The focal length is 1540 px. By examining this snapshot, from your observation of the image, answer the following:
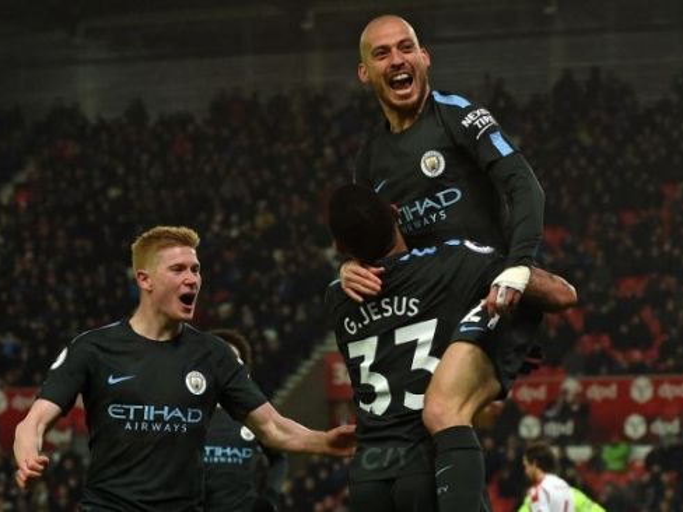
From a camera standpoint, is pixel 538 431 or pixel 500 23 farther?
pixel 500 23

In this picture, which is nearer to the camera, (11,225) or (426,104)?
(426,104)

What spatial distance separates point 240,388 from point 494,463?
503 inches

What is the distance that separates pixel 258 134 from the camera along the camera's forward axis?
31100 mm

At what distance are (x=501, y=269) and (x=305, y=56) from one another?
2842 centimetres

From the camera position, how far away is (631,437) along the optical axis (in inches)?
812

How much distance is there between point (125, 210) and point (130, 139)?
290cm

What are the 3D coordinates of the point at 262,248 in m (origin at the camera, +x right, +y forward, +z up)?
(-1.38, 26.82, 0.13)

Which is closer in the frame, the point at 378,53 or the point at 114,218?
the point at 378,53

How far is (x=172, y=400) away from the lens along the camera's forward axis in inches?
269

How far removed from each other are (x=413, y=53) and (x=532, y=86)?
25916mm

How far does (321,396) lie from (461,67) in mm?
10904

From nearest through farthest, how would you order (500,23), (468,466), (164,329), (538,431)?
(468,466) < (164,329) < (538,431) < (500,23)

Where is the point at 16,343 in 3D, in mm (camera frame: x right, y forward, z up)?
(-5384, 25375, -1447)

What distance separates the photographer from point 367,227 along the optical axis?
18.7 ft

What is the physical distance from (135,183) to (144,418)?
23827mm

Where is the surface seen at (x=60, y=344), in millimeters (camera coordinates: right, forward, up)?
(-4614, 25223, -1461)

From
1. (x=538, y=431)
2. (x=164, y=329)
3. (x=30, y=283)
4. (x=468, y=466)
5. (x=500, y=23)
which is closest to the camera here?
(x=468, y=466)

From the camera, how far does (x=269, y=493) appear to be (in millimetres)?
10388

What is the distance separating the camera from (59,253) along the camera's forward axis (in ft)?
93.0

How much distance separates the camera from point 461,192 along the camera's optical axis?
6253mm

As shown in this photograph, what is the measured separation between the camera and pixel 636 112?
94.6 ft

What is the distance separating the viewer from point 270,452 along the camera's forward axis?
10349 millimetres
